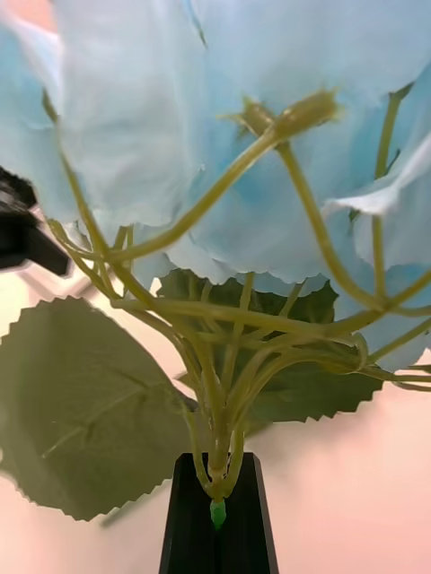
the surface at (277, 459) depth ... 326mm
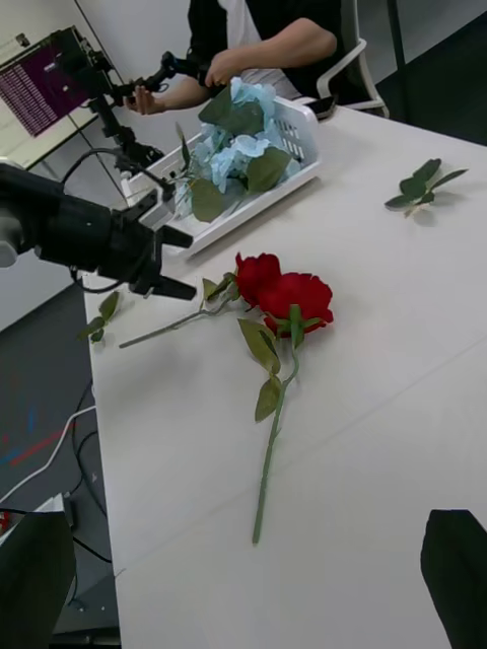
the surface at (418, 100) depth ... 2282mm
